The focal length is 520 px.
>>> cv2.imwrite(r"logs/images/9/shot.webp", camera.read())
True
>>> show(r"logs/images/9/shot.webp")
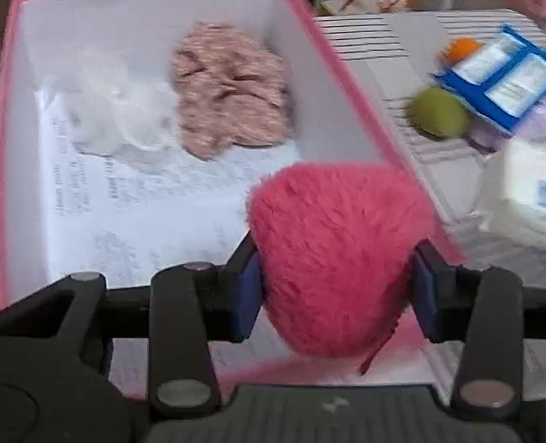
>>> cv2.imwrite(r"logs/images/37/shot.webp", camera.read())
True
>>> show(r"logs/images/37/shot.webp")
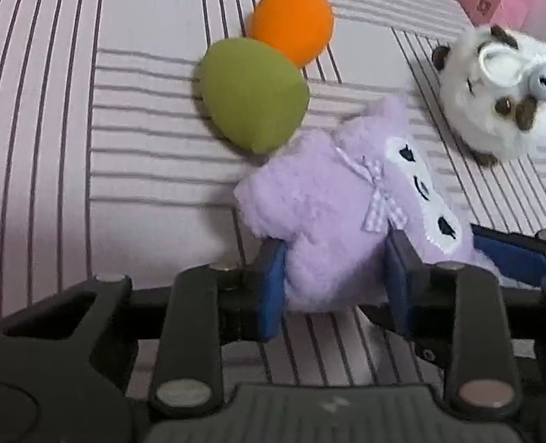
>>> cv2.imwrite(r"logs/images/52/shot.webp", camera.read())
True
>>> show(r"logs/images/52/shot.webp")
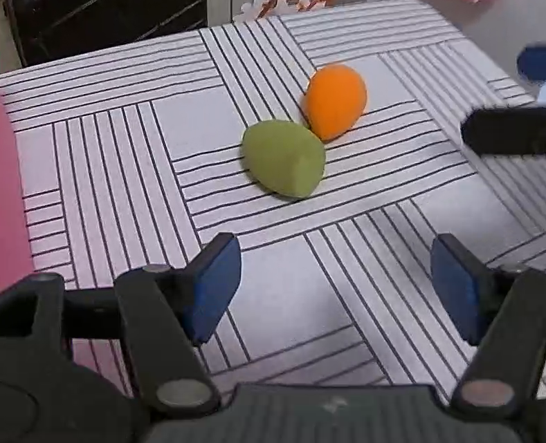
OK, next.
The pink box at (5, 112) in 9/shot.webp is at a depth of 25.5 cm.
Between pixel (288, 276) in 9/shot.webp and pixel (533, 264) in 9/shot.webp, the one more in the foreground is pixel (288, 276) in 9/shot.webp.
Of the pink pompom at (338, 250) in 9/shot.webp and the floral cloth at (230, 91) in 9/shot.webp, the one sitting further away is the floral cloth.
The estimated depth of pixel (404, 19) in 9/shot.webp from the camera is 52.8 cm.
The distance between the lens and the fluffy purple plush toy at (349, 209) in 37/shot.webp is 15.3 cm.
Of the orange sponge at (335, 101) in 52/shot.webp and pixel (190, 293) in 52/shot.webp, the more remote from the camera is the orange sponge at (335, 101) in 52/shot.webp.
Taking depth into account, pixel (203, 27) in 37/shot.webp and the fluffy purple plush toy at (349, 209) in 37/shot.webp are 14.2 cm apart.
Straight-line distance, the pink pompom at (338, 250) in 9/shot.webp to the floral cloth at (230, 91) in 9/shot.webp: 27.3 cm.
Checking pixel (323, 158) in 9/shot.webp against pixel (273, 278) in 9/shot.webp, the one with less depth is pixel (273, 278) in 9/shot.webp.
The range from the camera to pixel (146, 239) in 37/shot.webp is 17.9 cm.
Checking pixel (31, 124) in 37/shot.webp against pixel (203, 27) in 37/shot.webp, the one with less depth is pixel (31, 124) in 37/shot.webp.
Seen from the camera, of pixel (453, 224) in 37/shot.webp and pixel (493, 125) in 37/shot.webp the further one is pixel (493, 125) in 37/shot.webp.
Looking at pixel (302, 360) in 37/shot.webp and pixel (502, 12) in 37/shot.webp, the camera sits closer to pixel (302, 360) in 37/shot.webp.
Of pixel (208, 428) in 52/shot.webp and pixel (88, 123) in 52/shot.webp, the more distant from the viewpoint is pixel (88, 123) in 52/shot.webp.
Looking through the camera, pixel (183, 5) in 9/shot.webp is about 36.3 cm away.
